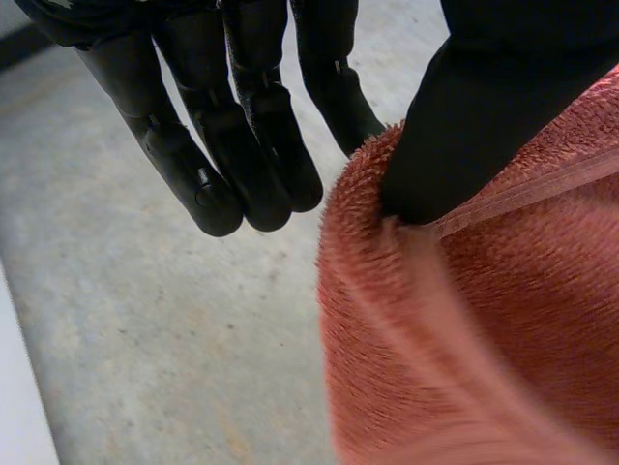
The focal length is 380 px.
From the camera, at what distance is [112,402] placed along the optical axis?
0.576 metres

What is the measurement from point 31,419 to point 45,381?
0.211ft

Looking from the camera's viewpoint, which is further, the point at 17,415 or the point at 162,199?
the point at 162,199

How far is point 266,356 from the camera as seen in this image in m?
0.574

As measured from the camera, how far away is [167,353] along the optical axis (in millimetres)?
601

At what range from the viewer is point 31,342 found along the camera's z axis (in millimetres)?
646

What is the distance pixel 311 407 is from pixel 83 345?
1.307ft

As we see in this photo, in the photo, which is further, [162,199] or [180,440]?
[162,199]

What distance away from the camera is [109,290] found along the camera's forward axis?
26.59 inches

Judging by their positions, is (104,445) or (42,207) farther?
(42,207)

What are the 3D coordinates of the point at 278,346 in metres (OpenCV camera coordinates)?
(-0.049, 0.168, 0.578)

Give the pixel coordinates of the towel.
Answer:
[484,330]

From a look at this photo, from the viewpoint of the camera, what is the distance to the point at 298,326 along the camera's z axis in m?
0.588

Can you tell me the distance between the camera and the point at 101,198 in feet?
2.573

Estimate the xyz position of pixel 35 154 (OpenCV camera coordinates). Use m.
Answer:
(-0.647, -0.191, 0.884)

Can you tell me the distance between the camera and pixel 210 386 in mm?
565

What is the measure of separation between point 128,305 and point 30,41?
98.9cm

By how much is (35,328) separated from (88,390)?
0.559 feet
